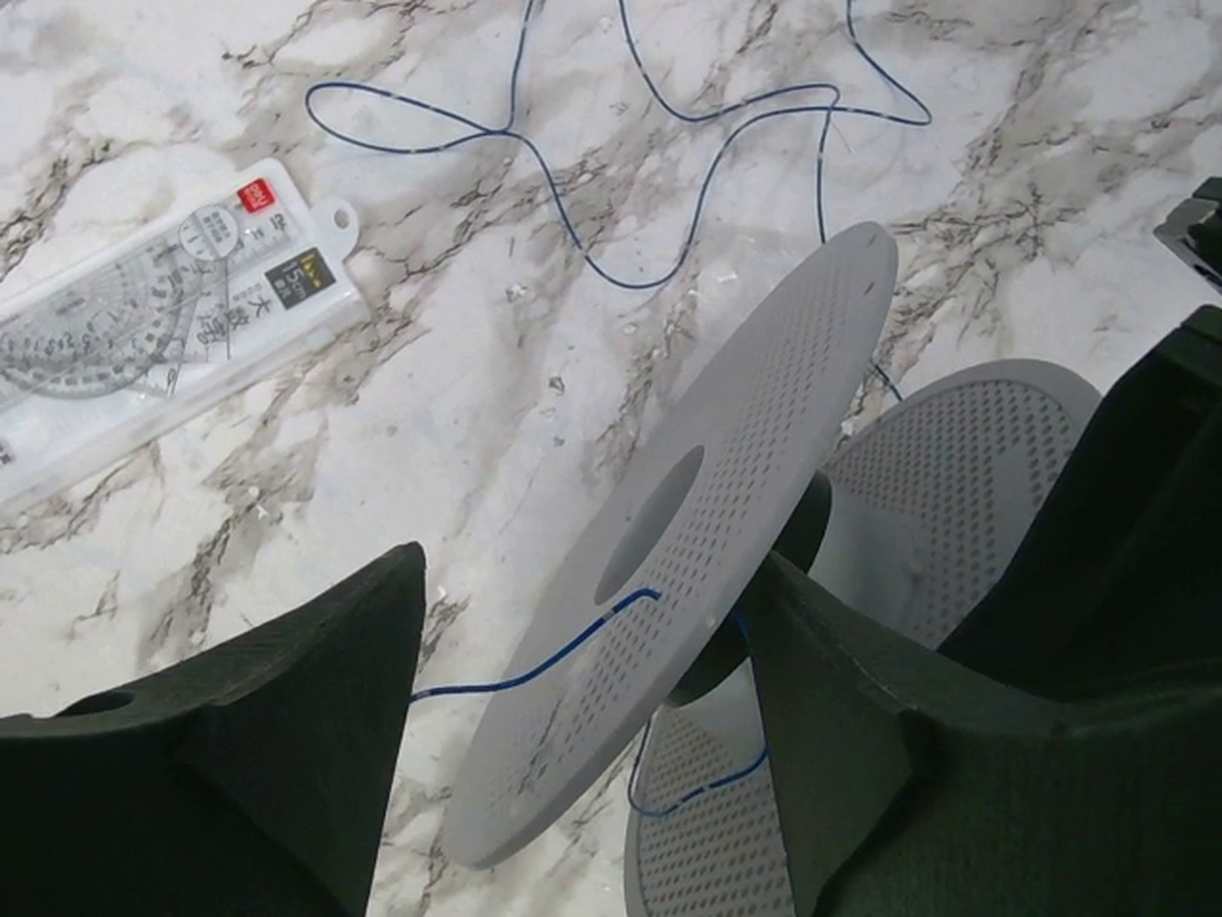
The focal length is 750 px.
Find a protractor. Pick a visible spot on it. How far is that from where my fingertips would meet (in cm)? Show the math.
Where the fingertips would meet: at (583, 562), depth ≈ 14.9 cm
Protractor: at (153, 316), depth ≈ 32.1 cm
Ahead = object depth − fingertip depth = 32.1 − 14.9 = 17.2 cm
Right of the fingertips ≈ -19.4 cm
Down from the fingertips ≈ -8.4 cm
Straight-line distance = √(ahead² + right² + down²) = √(17.2² + (-19.4)² + (-8.4)²) = 27.3 cm
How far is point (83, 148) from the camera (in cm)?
32.5
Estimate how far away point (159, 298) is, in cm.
32.1
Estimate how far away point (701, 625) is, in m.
0.12
